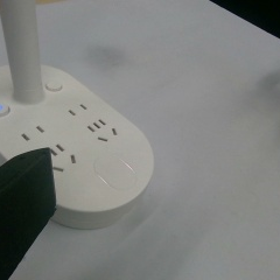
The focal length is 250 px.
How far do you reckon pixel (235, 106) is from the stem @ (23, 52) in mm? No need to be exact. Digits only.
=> 258
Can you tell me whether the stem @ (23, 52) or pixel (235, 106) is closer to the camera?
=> stem @ (23, 52)
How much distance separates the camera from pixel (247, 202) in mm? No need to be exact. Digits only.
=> 236
